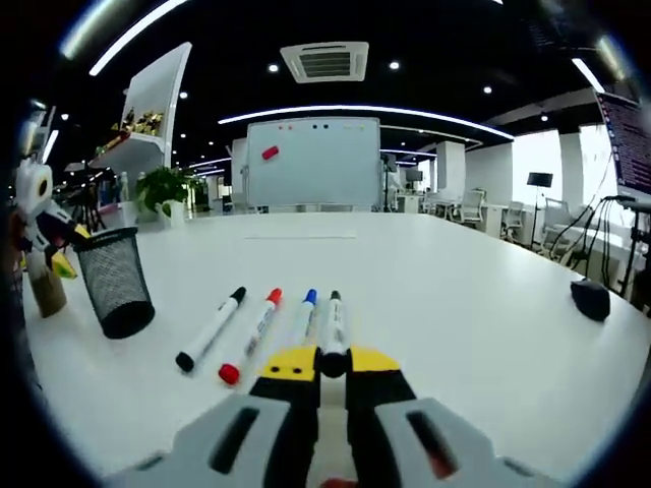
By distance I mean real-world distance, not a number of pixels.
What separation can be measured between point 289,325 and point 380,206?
4.142 ft

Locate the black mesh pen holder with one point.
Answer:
(114, 280)

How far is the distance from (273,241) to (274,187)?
970 millimetres

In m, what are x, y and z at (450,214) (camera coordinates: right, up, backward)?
(2.161, 0.565, -3.616)

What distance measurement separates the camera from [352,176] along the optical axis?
1321 millimetres

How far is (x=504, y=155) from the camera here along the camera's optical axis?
4.037 m

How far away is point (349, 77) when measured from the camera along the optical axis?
2.252 metres

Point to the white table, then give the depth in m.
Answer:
[458,295], 0.225 m

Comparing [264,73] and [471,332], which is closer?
[471,332]

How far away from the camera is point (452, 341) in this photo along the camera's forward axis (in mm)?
149

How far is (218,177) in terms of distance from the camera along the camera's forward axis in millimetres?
5048

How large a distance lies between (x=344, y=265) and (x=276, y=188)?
117.1cm

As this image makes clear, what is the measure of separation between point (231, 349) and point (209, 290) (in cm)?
13.1

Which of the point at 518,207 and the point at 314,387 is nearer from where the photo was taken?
the point at 314,387

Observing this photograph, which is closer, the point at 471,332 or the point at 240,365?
the point at 240,365

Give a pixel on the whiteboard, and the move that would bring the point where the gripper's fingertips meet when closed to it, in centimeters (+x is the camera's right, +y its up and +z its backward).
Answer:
(313, 163), offset (-15.3, 57.5, -117.7)

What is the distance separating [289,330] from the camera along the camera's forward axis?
0.575 ft

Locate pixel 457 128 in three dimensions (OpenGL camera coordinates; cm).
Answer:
(324.6, 308.6, -444.1)

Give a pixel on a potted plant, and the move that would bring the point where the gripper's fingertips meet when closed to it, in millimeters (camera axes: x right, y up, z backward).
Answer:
(163,188), offset (-790, 305, -581)

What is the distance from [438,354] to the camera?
5.39 inches

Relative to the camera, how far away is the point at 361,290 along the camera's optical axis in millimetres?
253
